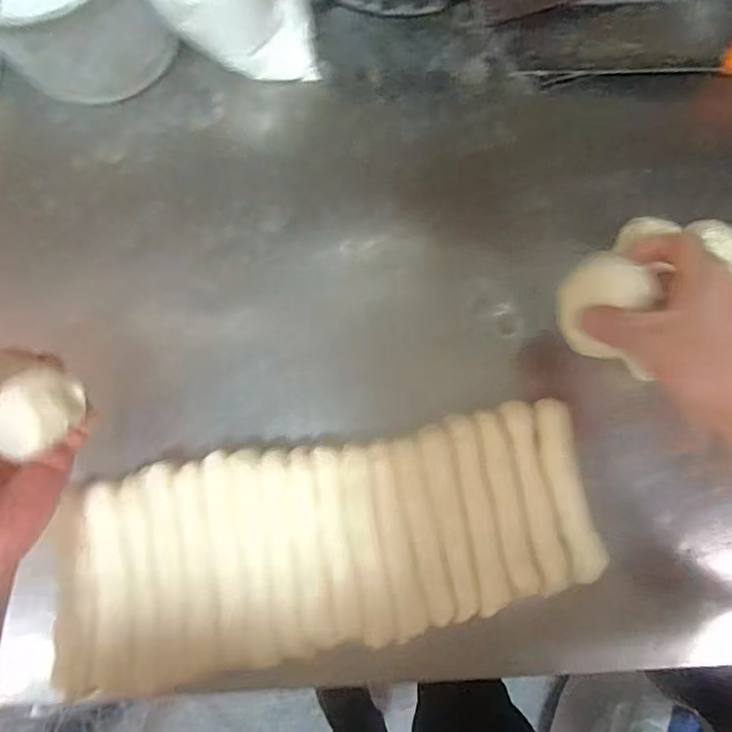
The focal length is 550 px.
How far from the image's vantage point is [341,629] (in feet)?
1.183

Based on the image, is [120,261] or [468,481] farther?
[120,261]

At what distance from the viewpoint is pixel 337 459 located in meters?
0.385

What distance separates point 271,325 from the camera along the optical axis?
44.0cm

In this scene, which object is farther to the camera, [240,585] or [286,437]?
[286,437]

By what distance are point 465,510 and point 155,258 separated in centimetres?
30.8

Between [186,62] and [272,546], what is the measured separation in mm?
394

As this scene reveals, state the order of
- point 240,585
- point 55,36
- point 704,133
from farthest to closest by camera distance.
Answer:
point 704,133 → point 55,36 → point 240,585

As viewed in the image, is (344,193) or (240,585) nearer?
(240,585)

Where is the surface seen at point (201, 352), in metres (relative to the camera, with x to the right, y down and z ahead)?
(-0.124, -0.009, 0.439)

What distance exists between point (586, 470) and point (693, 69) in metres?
0.344

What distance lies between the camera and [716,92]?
1.432 ft

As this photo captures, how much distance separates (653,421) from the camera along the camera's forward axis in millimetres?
389

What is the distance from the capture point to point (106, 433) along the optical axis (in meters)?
0.437

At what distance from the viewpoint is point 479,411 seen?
39.0cm

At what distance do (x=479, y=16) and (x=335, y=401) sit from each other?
34.8 centimetres

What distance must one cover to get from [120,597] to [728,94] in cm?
60.2

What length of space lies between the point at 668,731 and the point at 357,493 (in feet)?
2.532

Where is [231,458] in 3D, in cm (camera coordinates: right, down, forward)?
(-9.0, 6.5, 38.6)

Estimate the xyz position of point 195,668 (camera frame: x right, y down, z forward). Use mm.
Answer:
(-110, 199, 362)

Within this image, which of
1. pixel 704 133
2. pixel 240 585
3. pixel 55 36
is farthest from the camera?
pixel 704 133

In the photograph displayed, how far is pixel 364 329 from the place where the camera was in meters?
0.430

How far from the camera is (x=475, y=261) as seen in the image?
0.430 metres
